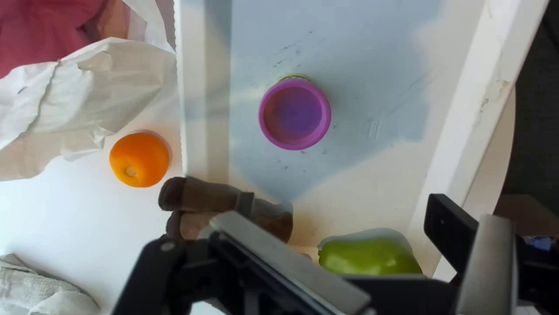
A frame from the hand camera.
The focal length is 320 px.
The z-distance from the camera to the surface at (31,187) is 51 centimeters.
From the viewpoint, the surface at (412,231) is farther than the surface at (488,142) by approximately 6 centimeters.
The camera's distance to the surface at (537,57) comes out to 105 centimeters.
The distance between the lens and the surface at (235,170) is 31 centimeters.
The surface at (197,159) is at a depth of 29 centimeters.
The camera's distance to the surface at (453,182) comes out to 29 centimeters.
